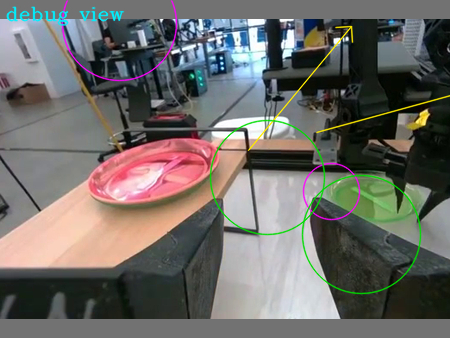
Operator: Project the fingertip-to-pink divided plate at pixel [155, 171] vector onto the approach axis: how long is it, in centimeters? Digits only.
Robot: 22.8
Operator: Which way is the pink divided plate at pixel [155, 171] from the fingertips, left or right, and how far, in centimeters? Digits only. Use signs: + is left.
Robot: 11.8
